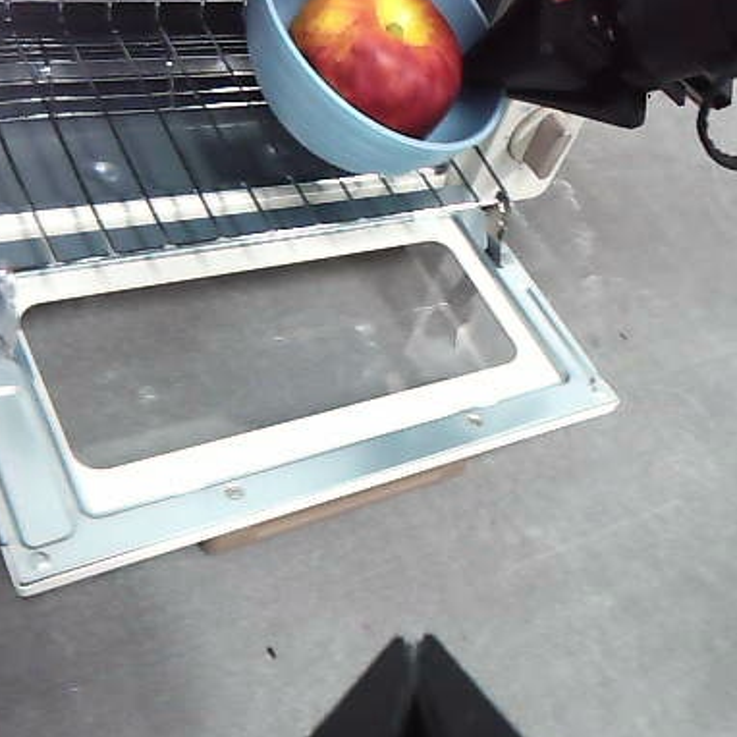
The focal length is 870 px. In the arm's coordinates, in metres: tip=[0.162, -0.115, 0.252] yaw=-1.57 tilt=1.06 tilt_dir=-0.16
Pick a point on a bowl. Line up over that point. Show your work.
Bowl: pixel (365, 122)
Spot straight below the gripper: below the image
Offset right in the image ≈ 0.004 m
Offset up in the image ≈ 0.287 m
Image right, in the arm's axes = (cos(yaw), sin(yaw)) = (cos(-1.57), sin(-1.57)) = (0.001, -1.000)
Image up, in the arm's axes = (-sin(yaw), cos(yaw)) = (1.000, 0.001)
Move = offset right × image right + offset up × image up = 0.004 × (0.001, -1.000) + 0.287 × (1.000, 0.001) = (0.287, -0.004) m
Goal = tip + move = (0.162, -0.115) + (0.287, -0.004) = (0.449, -0.119) m
Distance to move = √(0.287² + (-0.004)²) = 0.287 m
Lined up before moving (within 0.02 m)? 0.287 ≥ 0.02, so no
